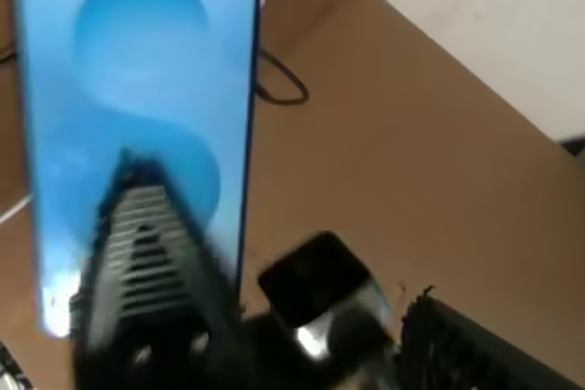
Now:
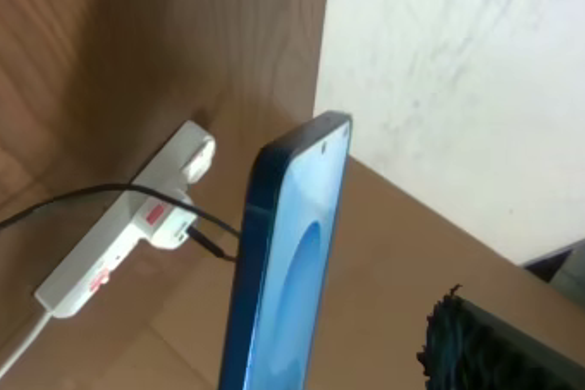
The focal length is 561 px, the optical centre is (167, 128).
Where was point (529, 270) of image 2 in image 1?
[563, 146]
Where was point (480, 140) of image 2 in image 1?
[556, 5]
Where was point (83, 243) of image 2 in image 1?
hidden
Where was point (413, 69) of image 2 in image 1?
out of view
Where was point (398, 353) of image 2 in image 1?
[414, 211]
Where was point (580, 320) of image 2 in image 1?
out of view
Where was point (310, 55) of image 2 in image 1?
out of view
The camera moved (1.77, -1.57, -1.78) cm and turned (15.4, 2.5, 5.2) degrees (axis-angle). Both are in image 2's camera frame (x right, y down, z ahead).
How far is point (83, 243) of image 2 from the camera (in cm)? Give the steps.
Same point in image 1: hidden, so can't triangulate
Depth by eye ≈ 48.0 cm
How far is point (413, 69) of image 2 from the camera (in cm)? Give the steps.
Same point in image 1: out of view, so can't triangulate
Depth by eye ≈ 59.4 cm
